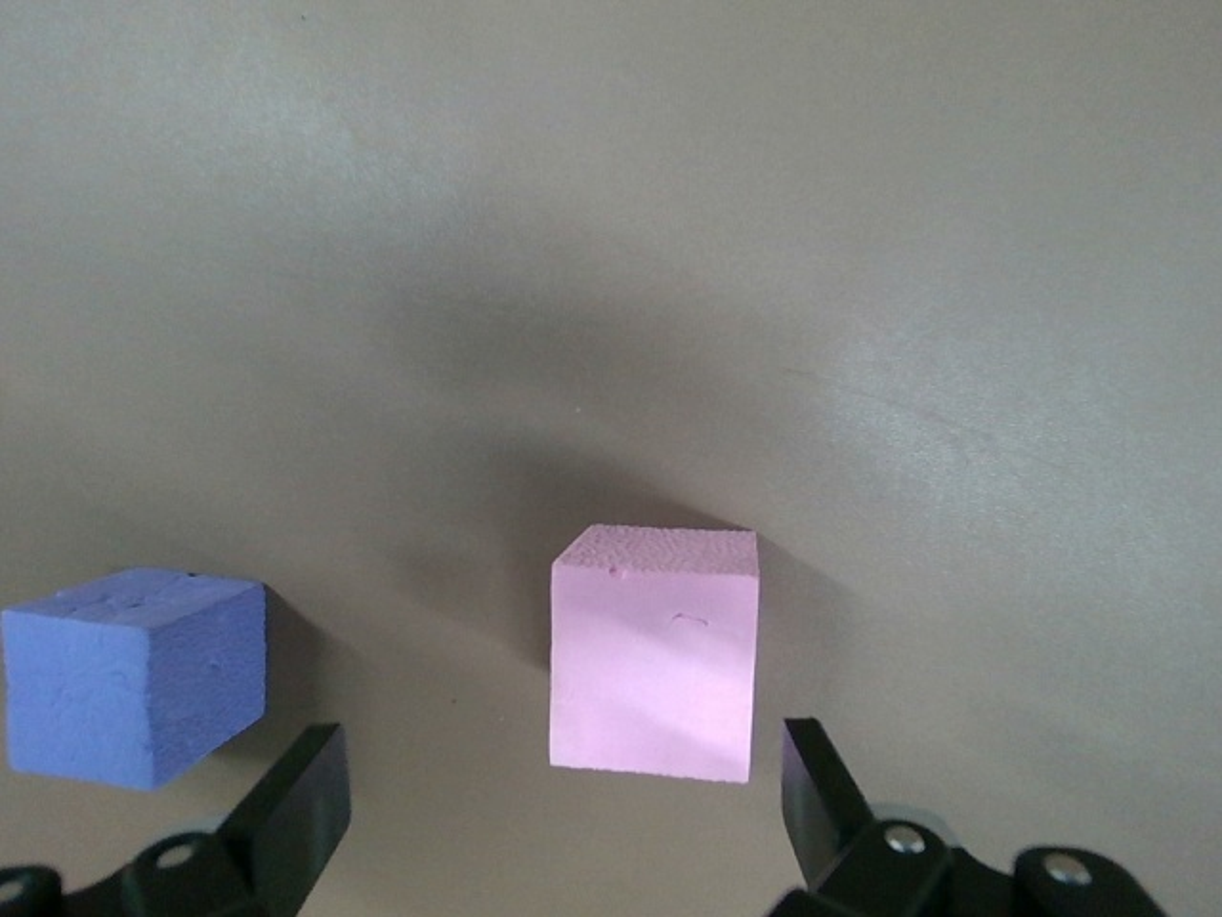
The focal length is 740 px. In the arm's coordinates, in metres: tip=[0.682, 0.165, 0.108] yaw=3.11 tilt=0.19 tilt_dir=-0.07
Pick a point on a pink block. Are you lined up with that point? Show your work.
Pink block: at (655, 606)
Going straight down, the gripper lands at: (612, 645)
Offset right in the image: about 0.013 m
Offset up in the image: about 0.011 m
Image right, in the arm's axes = (cos(yaw), sin(yaw)) = (cos(3.11), sin(3.11)) = (-1.000, 0.032)
Image up, in the arm's axes = (-sin(yaw), cos(yaw)) = (-0.032, -1.000)
Move = offset right * image right + offset up * image up = 0.013 * (-1.000, 0.032) + 0.011 * (-0.032, -1.000) = (-0.013, -0.011) m
Goal = tip + move = (0.682, 0.165) + (-0.013, -0.011) = (0.669, 0.154) m
Distance to move = sqrt((-0.013)^2 + (-0.011)^2) = 0.017 m
Lined up (within 0.02 m)? 0.017 < 0.02, so yes
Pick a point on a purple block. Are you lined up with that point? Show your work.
Purple block: at (138, 667)
Going straight down, the gripper lands at: (612, 645)
Offset right in the image: about -0.160 m
Offset up in the image: about -0.016 m
Image right, in the arm's axes = (cos(yaw), sin(yaw)) = (cos(3.11), sin(3.11)) = (-1.000, 0.032)
Image up, in the arm's axes = (-sin(yaw), cos(yaw)) = (-0.032, -1.000)
Move = offset right * image right + offset up * image up = -0.160 * (-1.000, 0.032) + (-0.016) * (-0.032, -1.000) = (0.161, 0.011) m
Goal = tip + move = (0.682, 0.165) + (0.161, 0.011) = (0.843, 0.176) m
Distance to move = sqrt(0.161^2 + 0.011^2) = 0.161 m
Lined up (within 0.02 m)? 0.161 >= 0.02, so no
